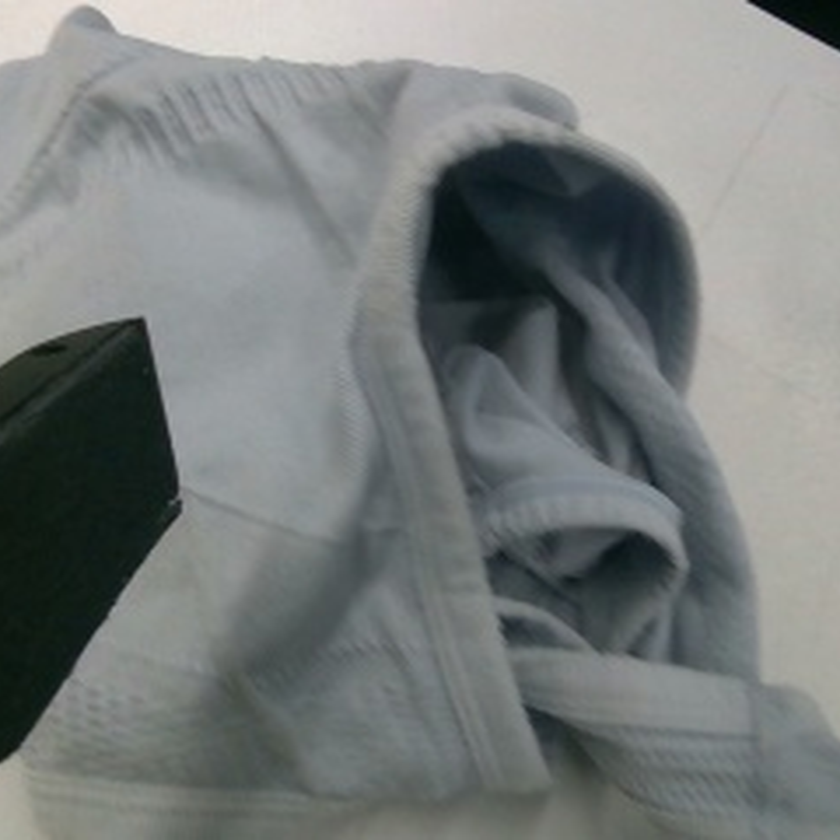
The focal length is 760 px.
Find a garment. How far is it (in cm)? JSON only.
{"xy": [435, 610], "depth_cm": 15.6}
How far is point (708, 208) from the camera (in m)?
0.33
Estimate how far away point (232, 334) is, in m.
0.17
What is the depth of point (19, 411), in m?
0.07
